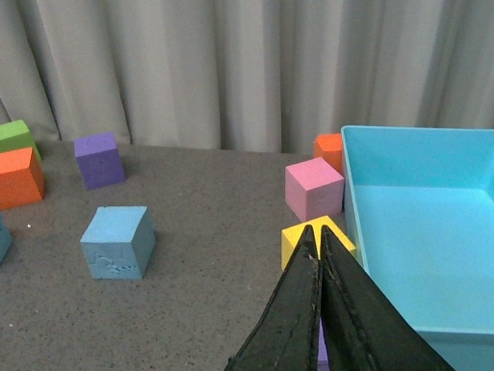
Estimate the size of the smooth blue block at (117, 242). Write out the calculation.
True size ≈ 8.6 cm
Endpoints: (81, 242), (154, 242)
Size in pixels = 154 - 81 = 73 px
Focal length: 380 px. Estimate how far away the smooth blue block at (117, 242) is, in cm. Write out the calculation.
Distance = focal length * true size / size in pixels = 380 * 8.6 / 73 = 44.8 cm
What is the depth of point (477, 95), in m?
0.652
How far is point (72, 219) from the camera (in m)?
0.535
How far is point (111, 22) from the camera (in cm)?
61.6
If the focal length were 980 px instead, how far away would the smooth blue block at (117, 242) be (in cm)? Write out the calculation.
Distance = focal length * true size / size in pixels = 980 * 8.6 / 73 = 115.5 cm
